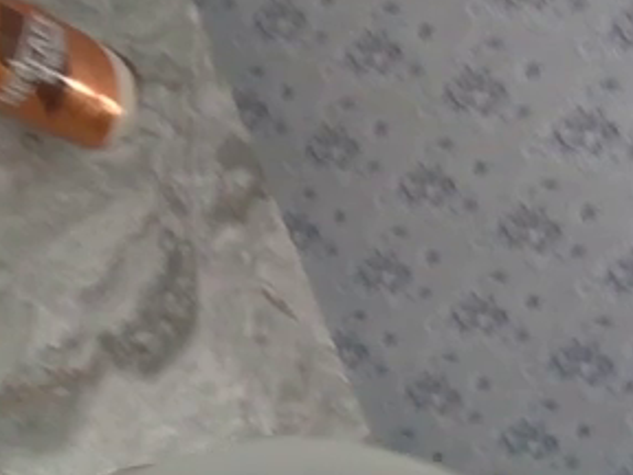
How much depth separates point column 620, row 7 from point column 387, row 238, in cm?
Around 12 cm
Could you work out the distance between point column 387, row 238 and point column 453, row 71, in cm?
Around 15 cm
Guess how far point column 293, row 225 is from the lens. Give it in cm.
Around 77 cm
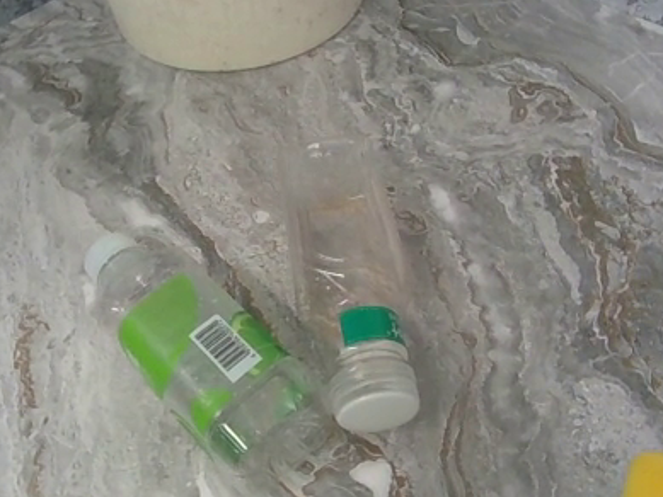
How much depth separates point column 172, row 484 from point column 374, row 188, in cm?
Around 11 cm
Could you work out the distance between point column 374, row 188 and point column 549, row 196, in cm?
Around 11 cm
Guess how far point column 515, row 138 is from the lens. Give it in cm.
Around 45 cm
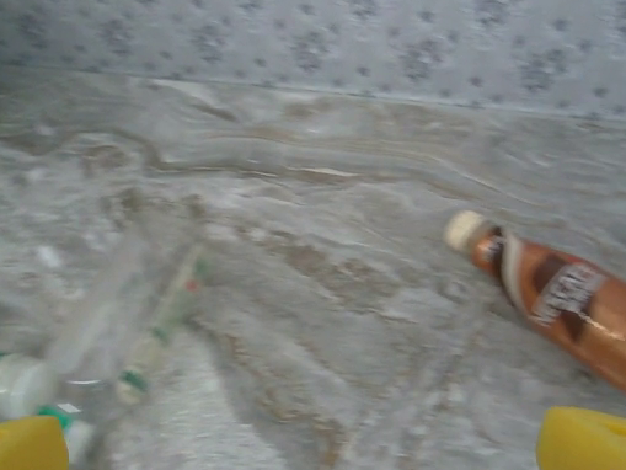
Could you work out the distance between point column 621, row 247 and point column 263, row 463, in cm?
Around 32 cm
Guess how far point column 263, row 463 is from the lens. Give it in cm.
Around 30 cm
